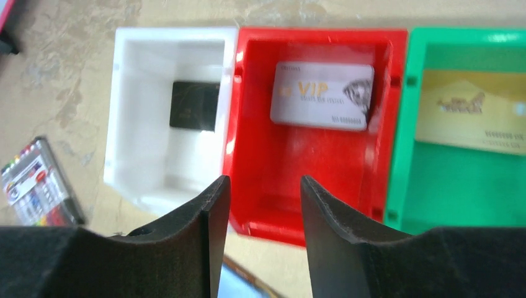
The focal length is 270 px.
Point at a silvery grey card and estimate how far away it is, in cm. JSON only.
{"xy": [322, 91], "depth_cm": 24.0}
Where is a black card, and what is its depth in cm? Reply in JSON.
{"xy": [194, 94], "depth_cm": 30.2}
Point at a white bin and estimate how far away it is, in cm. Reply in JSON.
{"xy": [163, 164], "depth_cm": 31.8}
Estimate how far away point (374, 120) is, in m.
0.21
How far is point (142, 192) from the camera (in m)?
0.28
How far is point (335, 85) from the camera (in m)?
0.24
